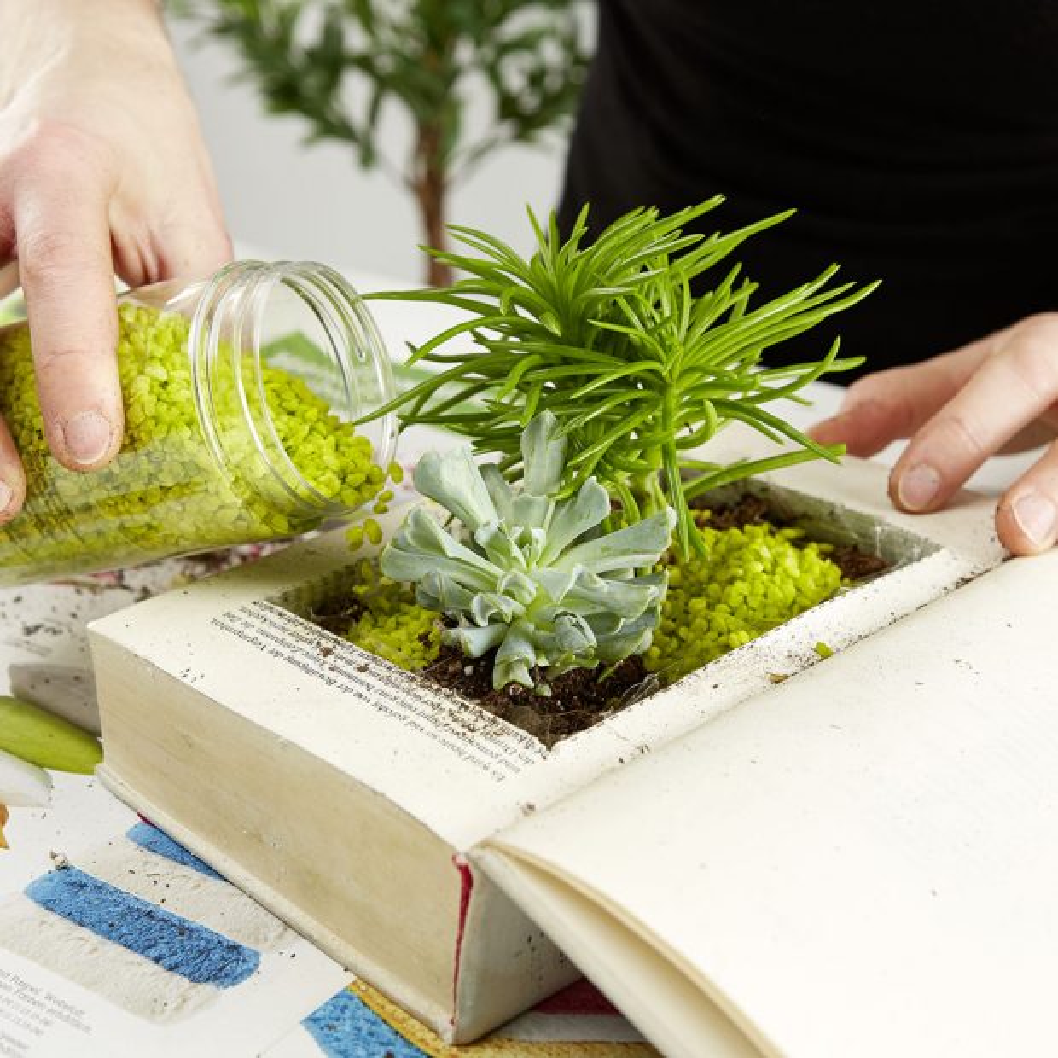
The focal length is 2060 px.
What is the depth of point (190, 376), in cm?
64.3
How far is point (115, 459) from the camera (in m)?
0.65
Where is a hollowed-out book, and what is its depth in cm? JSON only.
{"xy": [644, 809], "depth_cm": 54.2}
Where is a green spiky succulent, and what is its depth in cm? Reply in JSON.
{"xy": [623, 354], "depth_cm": 64.3}
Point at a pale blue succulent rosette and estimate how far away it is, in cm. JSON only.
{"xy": [529, 563], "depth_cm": 60.7}
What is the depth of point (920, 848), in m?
0.55
